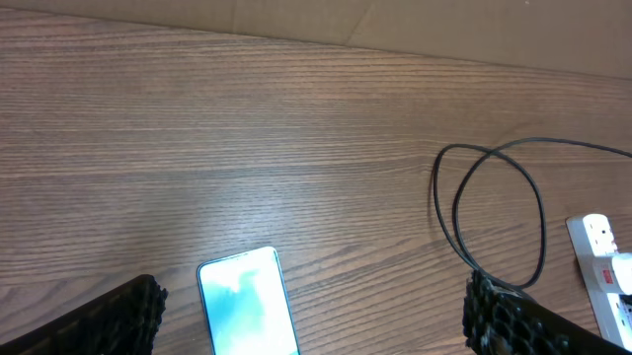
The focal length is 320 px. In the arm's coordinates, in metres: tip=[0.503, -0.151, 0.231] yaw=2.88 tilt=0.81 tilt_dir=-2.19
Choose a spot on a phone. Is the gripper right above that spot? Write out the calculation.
Phone: at (242, 287)
Going straight down, the gripper lands at: (230, 277)
Offset right in the picture ≈ 0.011 m
Offset up in the picture ≈ -0.010 m
Picture right, in the arm's axes = (cos(yaw), sin(yaw)) = (cos(2.88), sin(2.88)) = (-0.966, 0.259)
Picture up, in the arm's axes = (-sin(yaw), cos(yaw)) = (-0.259, -0.966)
Move = offset right * picture right + offset up * picture up = 0.011 * (-0.966, 0.259) + (-0.010) * (-0.259, -0.966) = (-0.008, 0.013) m
New position = tip + move = (0.503, -0.151) + (-0.008, 0.013) = (0.495, -0.138) m
Distance to move = sqrt((-0.008)^2 + 0.013^2) = 0.015 m
Lined up (within 0.02 m)? 0.015 < 0.02, so yes
